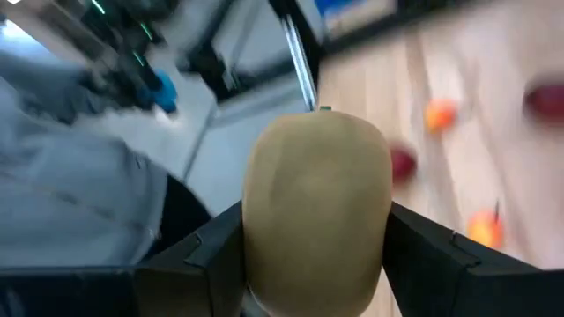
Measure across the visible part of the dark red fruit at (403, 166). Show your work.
Physical span ≈ 3.9 cm
Edges: (402, 148), (405, 180)
Apparent span = √((405 − 402)² + (180 − 148)²) = 32 px
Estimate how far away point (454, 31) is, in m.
0.431
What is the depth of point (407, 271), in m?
0.077
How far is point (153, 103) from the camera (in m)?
0.565
